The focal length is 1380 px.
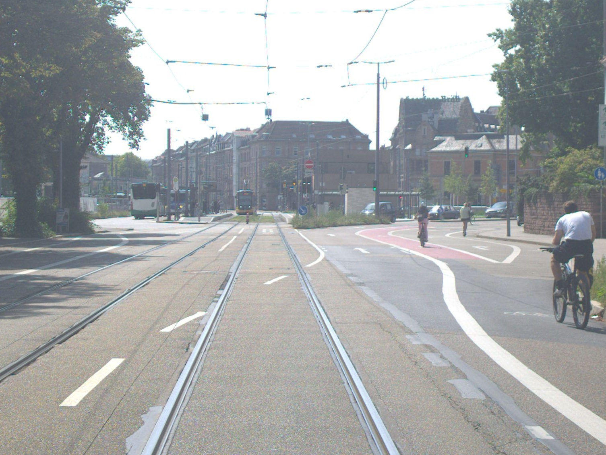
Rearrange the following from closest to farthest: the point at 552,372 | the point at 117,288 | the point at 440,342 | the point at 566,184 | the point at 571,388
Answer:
the point at 571,388 → the point at 552,372 → the point at 440,342 → the point at 117,288 → the point at 566,184

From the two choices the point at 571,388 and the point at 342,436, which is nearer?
the point at 342,436

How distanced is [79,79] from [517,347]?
44.8m

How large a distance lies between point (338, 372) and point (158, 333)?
414cm

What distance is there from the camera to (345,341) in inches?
606

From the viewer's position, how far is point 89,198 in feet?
241

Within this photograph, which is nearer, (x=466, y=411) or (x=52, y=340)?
(x=466, y=411)

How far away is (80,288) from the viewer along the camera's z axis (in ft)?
78.3

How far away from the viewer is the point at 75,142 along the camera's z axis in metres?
73.5

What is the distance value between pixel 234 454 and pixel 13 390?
11.2 feet

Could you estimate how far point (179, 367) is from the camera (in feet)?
42.0

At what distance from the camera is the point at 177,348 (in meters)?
14.5

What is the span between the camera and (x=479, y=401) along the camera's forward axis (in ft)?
34.7

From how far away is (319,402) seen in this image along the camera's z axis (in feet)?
34.7

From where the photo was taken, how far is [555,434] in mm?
9502

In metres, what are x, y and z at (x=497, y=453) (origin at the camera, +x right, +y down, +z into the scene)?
(1.20, 1.39, 8.57)

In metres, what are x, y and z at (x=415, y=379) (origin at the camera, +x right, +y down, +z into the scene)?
(0.98, 1.31, 11.98)

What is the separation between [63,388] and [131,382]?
2.23 ft

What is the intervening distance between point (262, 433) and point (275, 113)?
53817 millimetres

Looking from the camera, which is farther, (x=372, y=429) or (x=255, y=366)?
(x=255, y=366)

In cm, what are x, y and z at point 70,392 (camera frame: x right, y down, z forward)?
(-186, 131, 1103)

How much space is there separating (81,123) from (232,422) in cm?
6314

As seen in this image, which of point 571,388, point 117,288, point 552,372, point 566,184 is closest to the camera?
point 571,388
